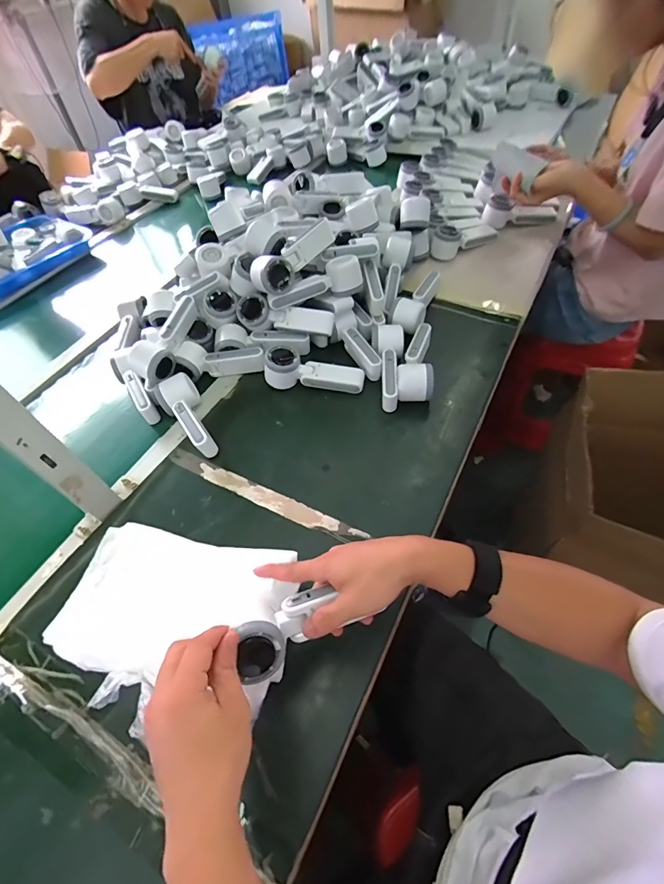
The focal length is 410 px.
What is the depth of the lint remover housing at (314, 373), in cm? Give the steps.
Edge pixels: (263, 368), (364, 373)
Real span ≈ 16.8 cm
Span in the image = √((364 - 263)² + (373 - 368)²) = 101 px
Depth = focal length × real span / span in the image = 410 × 16.8 / 101 = 68.2 cm
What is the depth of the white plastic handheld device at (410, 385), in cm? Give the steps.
Edge pixels: (390, 350), (390, 413)
Real span ≈ 10.2 cm
Span in the image = 413 - 350 = 63 px
Depth = focal length × real span / span in the image = 410 × 10.2 / 63 = 66.4 cm
